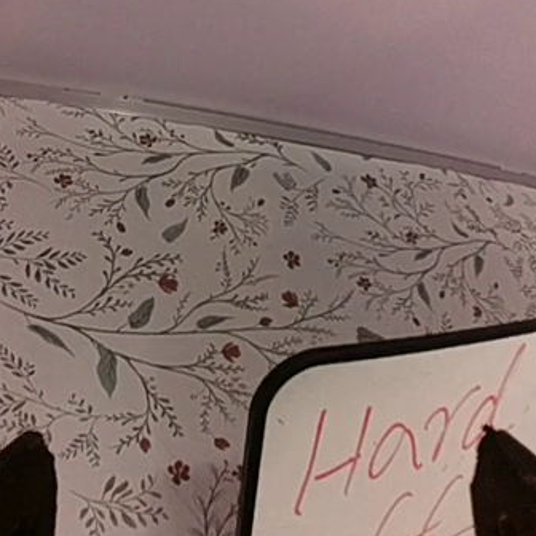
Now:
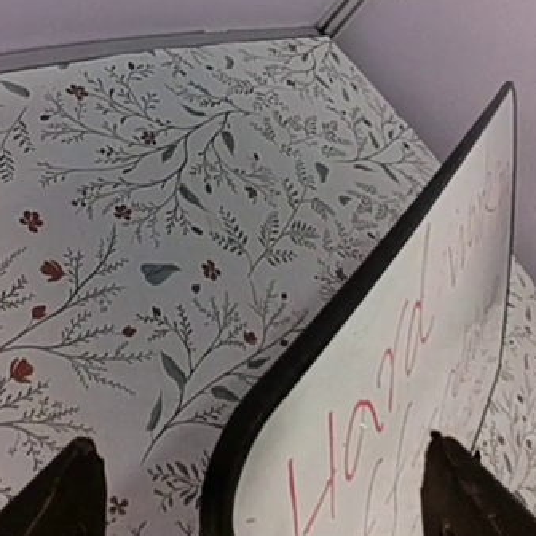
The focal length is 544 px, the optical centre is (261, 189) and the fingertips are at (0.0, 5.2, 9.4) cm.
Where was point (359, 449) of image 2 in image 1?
[389, 462]
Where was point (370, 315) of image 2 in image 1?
[437, 366]
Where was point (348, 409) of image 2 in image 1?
[388, 420]
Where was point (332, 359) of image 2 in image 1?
[387, 370]
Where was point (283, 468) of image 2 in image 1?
[316, 410]
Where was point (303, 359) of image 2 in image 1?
[365, 351]
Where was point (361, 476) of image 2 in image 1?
[384, 487]
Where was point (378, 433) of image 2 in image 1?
[414, 468]
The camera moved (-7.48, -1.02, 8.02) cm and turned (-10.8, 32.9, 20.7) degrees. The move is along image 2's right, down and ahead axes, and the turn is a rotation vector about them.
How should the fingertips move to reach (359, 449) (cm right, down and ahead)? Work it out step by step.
In image 1: (389, 462)
Lens distortion: too large to triangulate
Depth by eye: about 15.9 cm
Right of the camera: about 3.1 cm
Down from the camera: about 8.3 cm
Offset = (right, down, depth) - fingertips = (3.1, 8.3, 15.9) - (0.0, 5.2, 9.4) = (3.1, 3.1, 6.5) cm
If I closed now, would that point be between the fingertips? no
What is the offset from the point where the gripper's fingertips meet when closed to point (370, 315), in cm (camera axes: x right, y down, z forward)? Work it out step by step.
In image 1: (437, 366)
Lens distortion: large, but it has little effect on this depth
Corrected for the turn = (437, 366) rotated by (10.8, -32.9, -20.7) degrees = (151, 240)
Parallax in x = 151 - 370 = -219 px
Pixels from centre = 151 - 261 = -110 px
Depth = (focal length * move right - pixels from centre * move ahead) / parallax = (544 * (-7.48) - (-110) * 8.02) / (-219) = (-4069.12 - (-882.2)) / (-219) = -3186.92 / (-219) = 14.6 cm
Right of the camera = (x - centre x) * depth / focal length = (370 - 261) * 14.6 / 544 = 2.9 cm
Down from the camera = (y - centre y) * depth / focal length = (315 - 189) * 14.6 / 544 = 3.4 cm
Offset = (right, down, depth) - fingertips = (2.9, 3.4, 14.6) - (0.0, 5.2, 9.4) = (2.9, -1.8, 5.2) cm
If I closed now, would that point be between the fingertips? no
